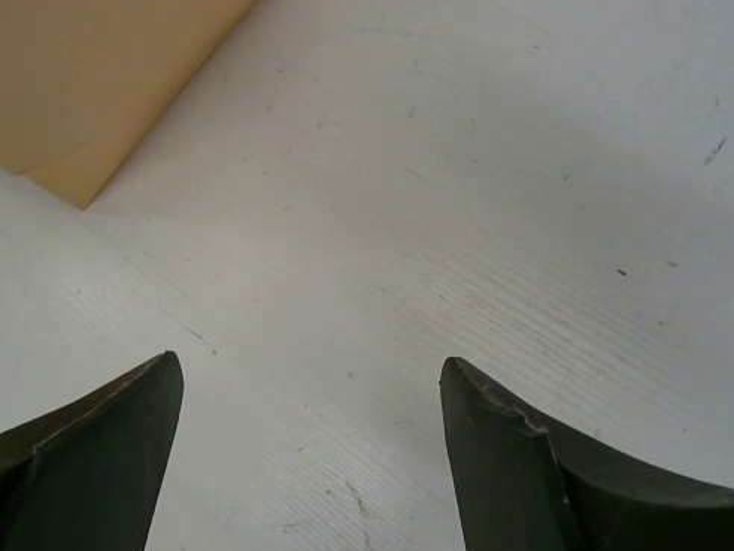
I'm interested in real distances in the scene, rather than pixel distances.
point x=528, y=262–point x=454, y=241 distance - 4 cm
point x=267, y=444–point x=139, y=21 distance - 21 cm
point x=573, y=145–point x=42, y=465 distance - 27 cm
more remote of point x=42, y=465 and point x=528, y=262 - point x=528, y=262
